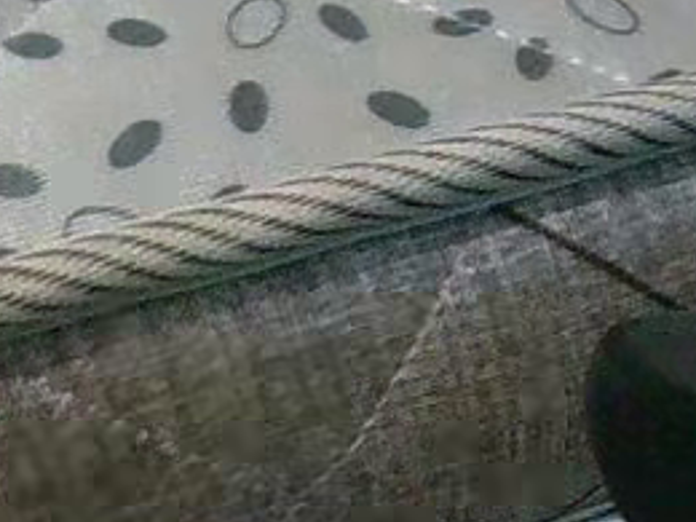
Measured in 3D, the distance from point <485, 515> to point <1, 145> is 0.085 m.
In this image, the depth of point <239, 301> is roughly 0.132 m.
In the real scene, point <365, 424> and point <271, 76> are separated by 0.048 m, point to point.
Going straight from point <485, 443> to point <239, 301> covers 0.042 m.
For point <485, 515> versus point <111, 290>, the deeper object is point <485, 515>.
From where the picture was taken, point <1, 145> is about 0.137 m away.
